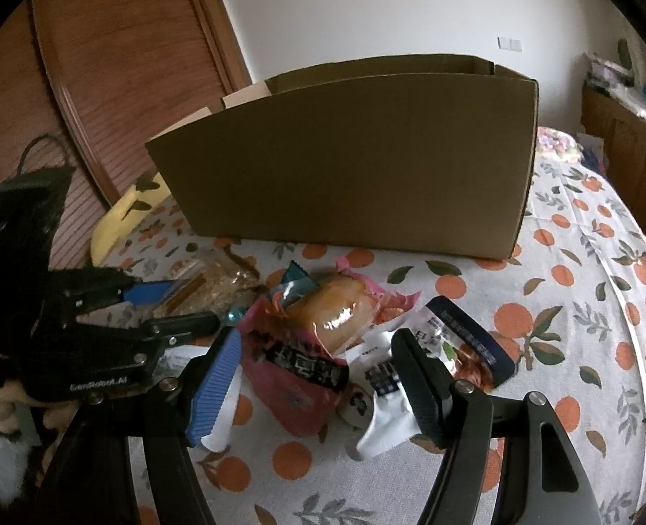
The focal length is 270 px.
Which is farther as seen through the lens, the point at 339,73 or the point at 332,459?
the point at 339,73

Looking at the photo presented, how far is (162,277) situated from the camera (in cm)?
24.3

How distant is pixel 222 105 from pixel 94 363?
12.20 inches

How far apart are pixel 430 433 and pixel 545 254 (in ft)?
0.559

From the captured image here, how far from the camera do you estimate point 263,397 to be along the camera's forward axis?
0.136 meters

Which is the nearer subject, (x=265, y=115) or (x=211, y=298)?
(x=265, y=115)

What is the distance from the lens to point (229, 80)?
930 millimetres

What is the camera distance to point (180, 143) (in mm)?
180

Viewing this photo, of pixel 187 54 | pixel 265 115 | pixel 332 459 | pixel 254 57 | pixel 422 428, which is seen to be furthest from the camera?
pixel 254 57

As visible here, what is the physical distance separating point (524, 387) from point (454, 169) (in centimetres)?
12.3

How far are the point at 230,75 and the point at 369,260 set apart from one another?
1174 millimetres

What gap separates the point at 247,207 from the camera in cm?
21.4

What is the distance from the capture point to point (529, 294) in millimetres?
137

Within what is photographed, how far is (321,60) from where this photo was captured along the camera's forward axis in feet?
5.015

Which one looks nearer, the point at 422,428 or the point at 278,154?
the point at 422,428

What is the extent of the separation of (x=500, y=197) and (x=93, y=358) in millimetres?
234

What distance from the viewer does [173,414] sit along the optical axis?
0.059 m

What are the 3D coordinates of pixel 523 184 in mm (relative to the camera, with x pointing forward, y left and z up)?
(117, -112, 43)

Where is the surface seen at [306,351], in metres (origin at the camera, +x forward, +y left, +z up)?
(0.124, 0.008, -0.042)

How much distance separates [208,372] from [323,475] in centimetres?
7.7

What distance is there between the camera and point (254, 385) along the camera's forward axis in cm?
14.2

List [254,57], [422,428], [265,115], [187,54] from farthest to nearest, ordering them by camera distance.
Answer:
[254,57] > [187,54] > [265,115] > [422,428]

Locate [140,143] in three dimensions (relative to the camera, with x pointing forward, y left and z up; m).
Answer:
(0.657, 0.577, 0.378)
